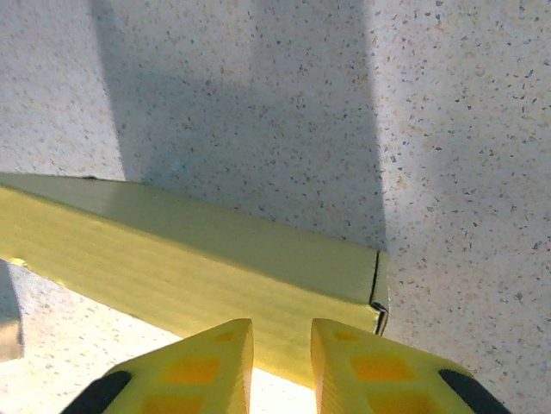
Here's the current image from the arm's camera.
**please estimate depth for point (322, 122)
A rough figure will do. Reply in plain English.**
Relative to the camera, point (322, 122) sits at a depth of 24 cm.

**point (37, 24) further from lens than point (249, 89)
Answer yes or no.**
Yes

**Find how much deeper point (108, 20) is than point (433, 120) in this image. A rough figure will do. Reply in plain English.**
Behind point (433, 120), at a greater camera distance, sits point (108, 20), by 8 cm.

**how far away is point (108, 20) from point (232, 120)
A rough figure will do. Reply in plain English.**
In the real scene, point (232, 120) and point (108, 20) are separated by 16 cm, point to point.

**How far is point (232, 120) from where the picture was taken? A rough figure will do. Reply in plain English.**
Point (232, 120) sits 26 cm from the camera.

